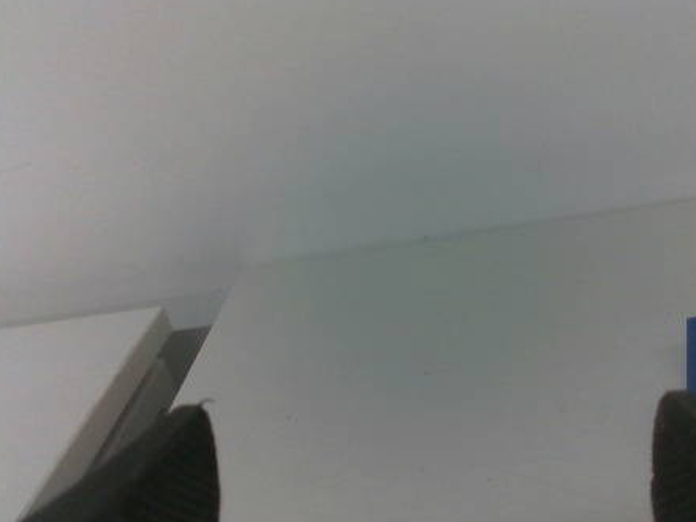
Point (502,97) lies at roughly 581 millimeters from the camera.
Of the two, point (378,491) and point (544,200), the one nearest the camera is point (378,491).
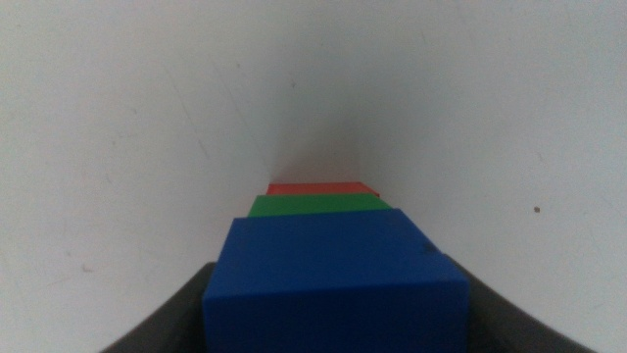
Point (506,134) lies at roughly 238 millimeters from the camera.
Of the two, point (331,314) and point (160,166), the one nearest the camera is point (331,314).
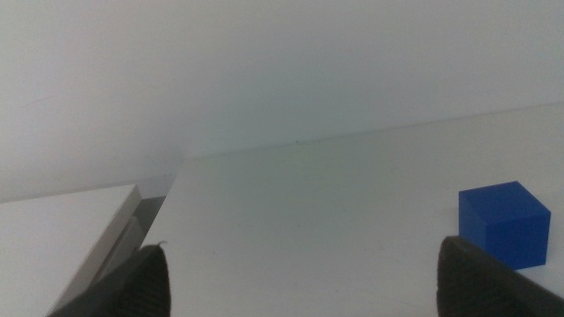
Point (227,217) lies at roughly 501 millimeters from the camera.
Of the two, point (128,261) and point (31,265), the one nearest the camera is point (128,261).
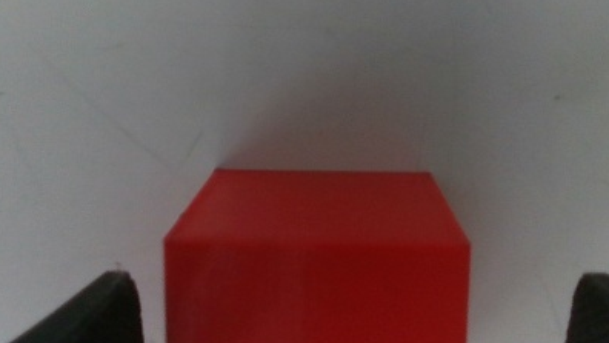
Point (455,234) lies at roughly 116 millimeters from the camera.
